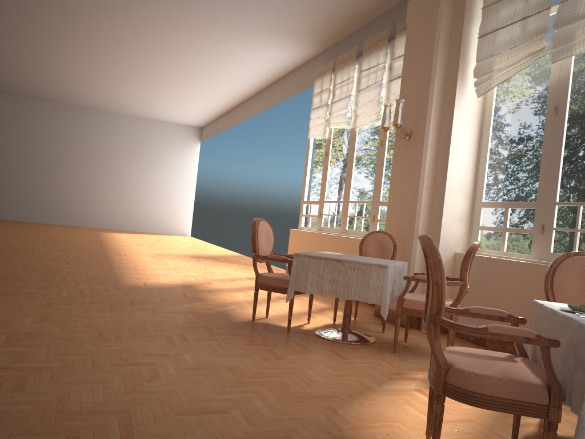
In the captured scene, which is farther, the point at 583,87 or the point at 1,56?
the point at 1,56

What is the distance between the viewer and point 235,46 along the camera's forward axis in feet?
30.3

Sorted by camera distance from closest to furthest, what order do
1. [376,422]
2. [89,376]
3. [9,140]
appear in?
1. [376,422]
2. [89,376]
3. [9,140]

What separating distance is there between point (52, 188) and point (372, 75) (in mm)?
13331

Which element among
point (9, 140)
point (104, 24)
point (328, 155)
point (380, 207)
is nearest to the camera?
point (380, 207)

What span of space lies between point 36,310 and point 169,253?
649 cm

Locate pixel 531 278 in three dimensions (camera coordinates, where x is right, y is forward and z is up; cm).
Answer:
(193, 409, -43)

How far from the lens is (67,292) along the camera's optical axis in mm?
4971

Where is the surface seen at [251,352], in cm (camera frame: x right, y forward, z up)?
(-28, 348, -87)

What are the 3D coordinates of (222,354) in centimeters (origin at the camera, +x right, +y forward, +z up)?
(-46, 335, -85)

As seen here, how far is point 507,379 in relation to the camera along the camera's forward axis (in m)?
1.87

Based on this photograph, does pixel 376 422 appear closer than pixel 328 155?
Yes

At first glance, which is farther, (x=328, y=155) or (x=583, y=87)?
(x=328, y=155)

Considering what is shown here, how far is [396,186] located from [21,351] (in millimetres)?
3799

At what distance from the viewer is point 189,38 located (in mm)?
9068

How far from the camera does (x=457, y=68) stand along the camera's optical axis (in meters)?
4.88

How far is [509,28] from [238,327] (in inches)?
139

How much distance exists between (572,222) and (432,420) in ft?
8.15

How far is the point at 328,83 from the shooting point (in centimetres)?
837

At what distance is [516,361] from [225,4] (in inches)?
269

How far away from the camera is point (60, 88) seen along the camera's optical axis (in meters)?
14.4

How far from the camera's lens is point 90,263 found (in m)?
7.48

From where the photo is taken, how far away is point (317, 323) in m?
4.75
